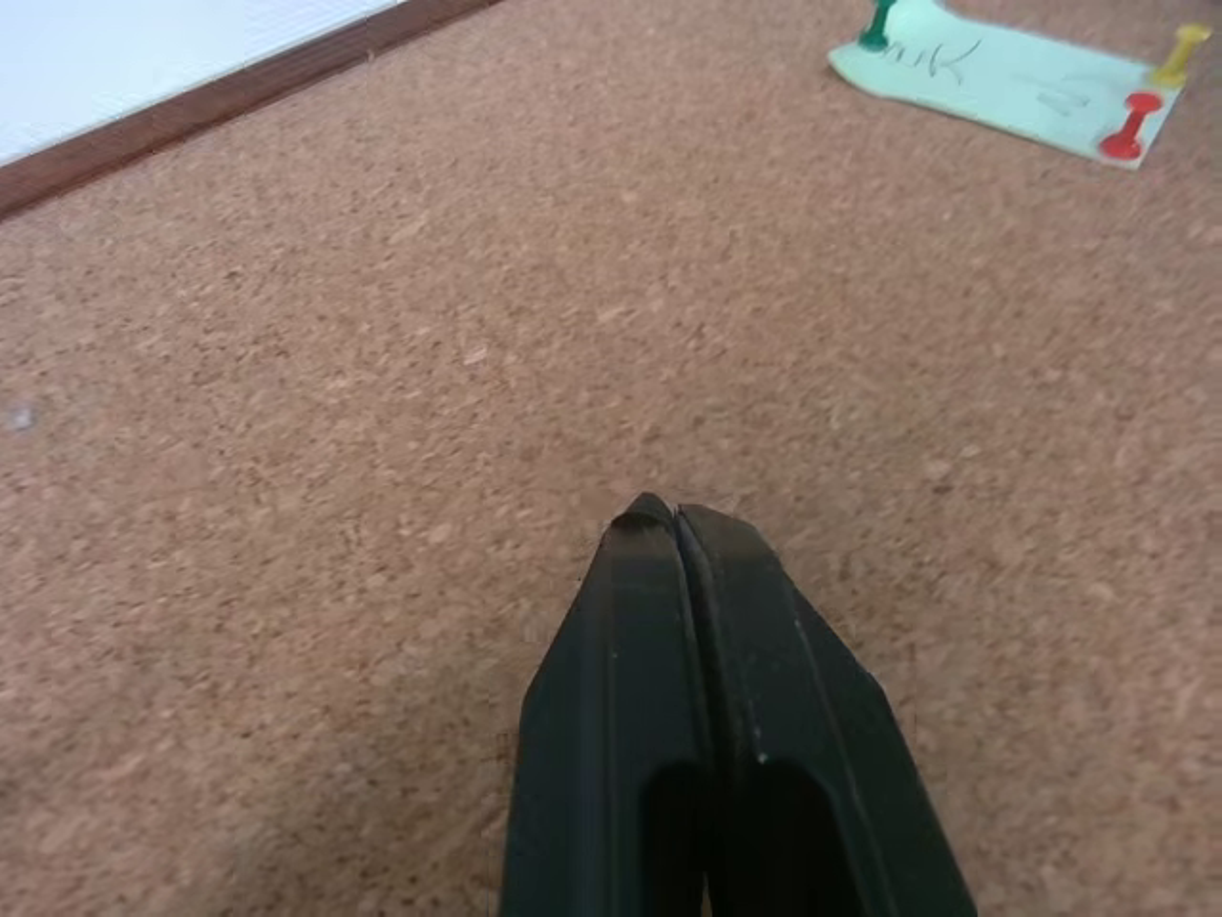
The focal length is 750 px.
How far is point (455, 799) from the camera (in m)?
0.089
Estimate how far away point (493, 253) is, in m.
0.151
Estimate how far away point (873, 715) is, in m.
0.065
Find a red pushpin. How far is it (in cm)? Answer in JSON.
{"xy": [1121, 144], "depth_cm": 16.6}
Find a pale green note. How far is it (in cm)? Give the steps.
Pixel: (1058, 94)
Edges: (889, 42), (1162, 123)
Size in the image = sqrt((1162 - 889)**2 + (123 - 42)**2) = 285 px
Real size ~ 6.9 cm
Depth = focal length * real size / size in the image = 750 * 6.9 / 285 = 18.2 cm
